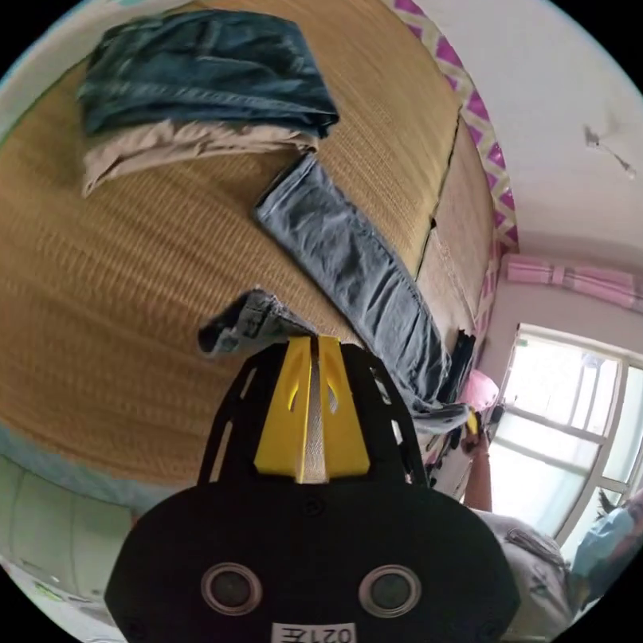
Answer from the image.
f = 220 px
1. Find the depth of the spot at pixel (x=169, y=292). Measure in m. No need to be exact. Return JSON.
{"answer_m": 0.31}
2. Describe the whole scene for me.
A black gripper with yellow fingers is at a pair of gray jeans lying on a tan woven mat, with a folded stack of dark blue denim and beige cloth farther back. On the right there's a bright window, a pink valance and another hand-held device with yellow on it. The wide-angle view is tilted, and the corners are black.
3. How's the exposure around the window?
The window is very bright and looks washed out compared with the rest of the room.
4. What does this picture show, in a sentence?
A wrist-style camera view of a black and yellow gripper at gray jeans on a woven mat, next to a stack of folded clothes in a bright room.
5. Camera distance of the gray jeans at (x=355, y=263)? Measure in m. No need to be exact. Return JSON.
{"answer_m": 0.54}
